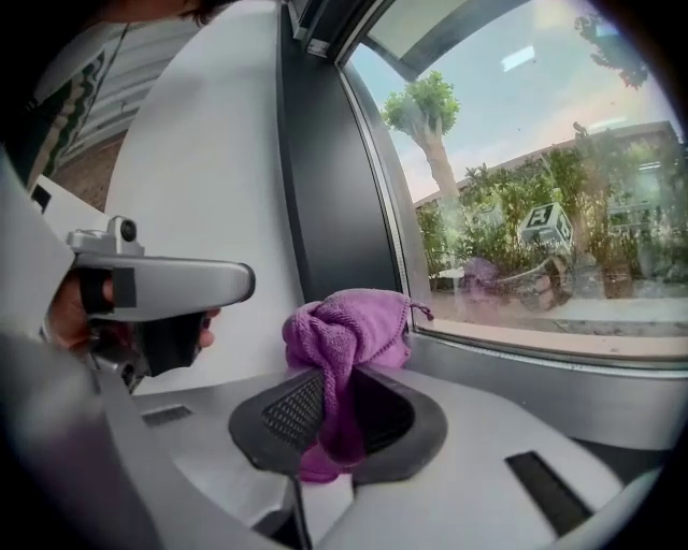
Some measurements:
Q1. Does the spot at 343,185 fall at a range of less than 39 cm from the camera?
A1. Yes.

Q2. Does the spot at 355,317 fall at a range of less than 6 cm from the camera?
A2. No.

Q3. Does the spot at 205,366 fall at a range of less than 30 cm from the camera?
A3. Yes.

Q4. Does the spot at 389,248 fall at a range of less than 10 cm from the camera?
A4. No.

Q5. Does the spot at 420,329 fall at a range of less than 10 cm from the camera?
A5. No.

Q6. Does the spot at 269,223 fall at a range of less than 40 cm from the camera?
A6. Yes.

